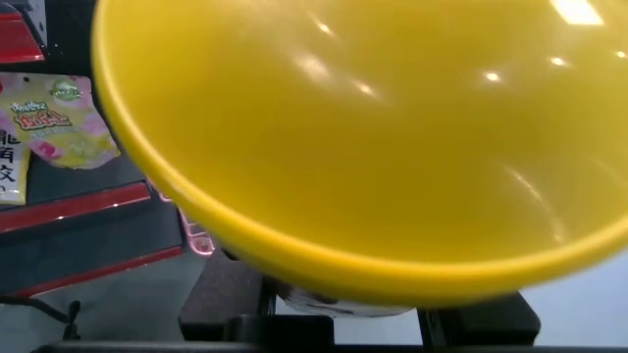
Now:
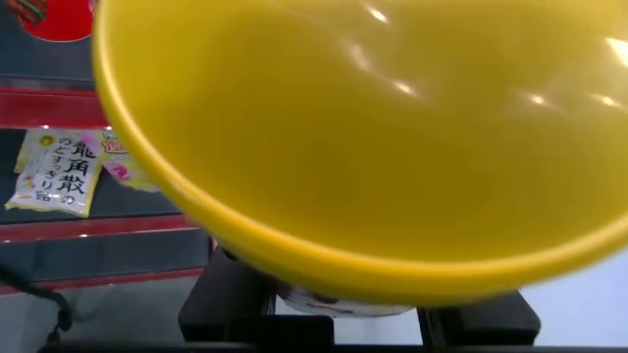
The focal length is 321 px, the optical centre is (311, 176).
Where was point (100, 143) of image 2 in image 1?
[12, 120]
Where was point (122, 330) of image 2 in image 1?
[109, 325]
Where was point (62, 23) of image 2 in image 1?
out of view
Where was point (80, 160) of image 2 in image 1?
[4, 147]
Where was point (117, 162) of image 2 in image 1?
[40, 140]
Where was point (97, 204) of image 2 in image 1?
[32, 189]
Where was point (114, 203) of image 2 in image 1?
[50, 185]
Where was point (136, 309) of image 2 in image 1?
[119, 301]
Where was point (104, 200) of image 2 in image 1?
[39, 184]
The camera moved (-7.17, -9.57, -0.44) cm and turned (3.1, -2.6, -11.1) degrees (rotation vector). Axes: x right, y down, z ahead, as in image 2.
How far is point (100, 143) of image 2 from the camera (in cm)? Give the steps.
In image 1: (12, 120)
Lens distortion: small
With the camera's turn undone = (12, 120) rotated by (-3.1, 2.6, 11.1) degrees = (55, 87)
Disparity in y = 87 − 143 = -56 px
Pixels from centre = 87 − 176 = -89 px
Depth = (focal length × move down − pixels from centre × move ahead) ÷ disparity = (321 × (-9.57) − (-89) × (-0.44)) ÷ (-56) = (-3071.97 − 39.16) ÷ (-56) = -3111.13 ÷ (-56) = 55.6 cm
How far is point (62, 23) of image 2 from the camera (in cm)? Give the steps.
In image 1: out of view, so can't triangulate
Estimated depth ≈ 27.7 cm
